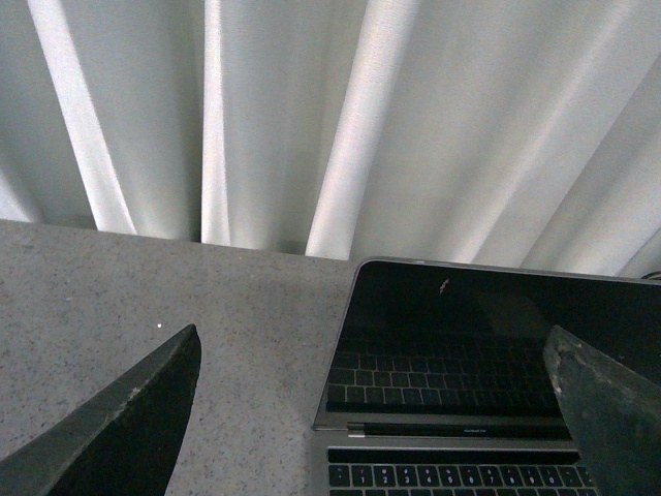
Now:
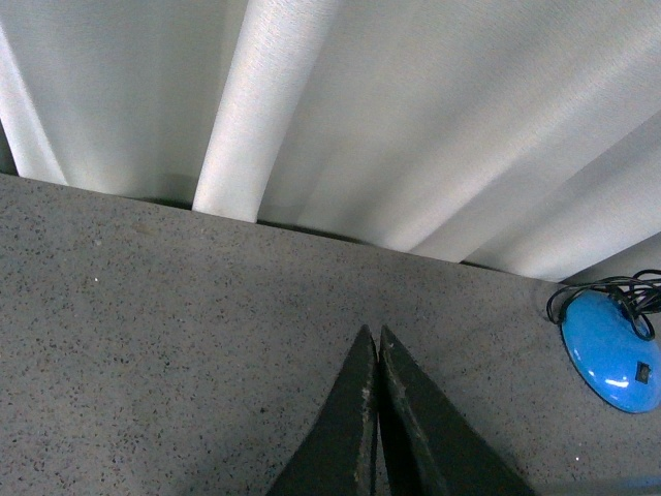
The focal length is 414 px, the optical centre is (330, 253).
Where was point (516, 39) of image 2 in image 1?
[498, 109]
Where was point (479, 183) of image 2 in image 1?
[501, 204]
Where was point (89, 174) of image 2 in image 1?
[244, 235]
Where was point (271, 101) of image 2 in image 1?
[356, 166]
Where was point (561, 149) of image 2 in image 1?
[549, 169]
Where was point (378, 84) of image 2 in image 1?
[418, 152]
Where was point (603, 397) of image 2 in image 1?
out of view
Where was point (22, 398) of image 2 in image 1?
[222, 358]
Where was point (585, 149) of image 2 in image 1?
[567, 167]
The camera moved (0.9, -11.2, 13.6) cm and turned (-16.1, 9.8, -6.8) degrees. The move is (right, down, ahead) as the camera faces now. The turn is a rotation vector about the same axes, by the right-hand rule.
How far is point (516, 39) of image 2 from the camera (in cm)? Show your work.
Same point in image 1: (498, 109)
Lens distortion: small
With the camera's turn undone = (498, 109) rotated by (16.1, -9.8, 6.8) degrees = (461, -5)
Parallax in x = 461 - 516 = -55 px
Pixels from centre = 461 - 330 = 131 px
Depth = (focal length * move right - pixels from centre * move ahead) / parallax = (414 * 0.9 - 131 * 13.6) / (-55) = (372.6 - 1781.6) / (-55) = -1409 / (-55) = 25.6 cm
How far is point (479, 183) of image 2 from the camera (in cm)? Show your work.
Same point in image 1: (501, 204)
Lens distortion: small
With the camera's turn undone = (501, 204) rotated by (16.1, -9.8, 6.8) degrees = (443, 103)
Parallax in y = 103 - 183 = -80 px
Pixels from centre = 103 - 253 = -150 px
Depth = (focal length * move down - pixels from centre * move ahead) / parallax = (414 * (-11.2) - (-150) * 13.6) / (-80) = (-4636.8 - (-2040)) / (-80) = -2596.8 / (-80) = 32.5 cm
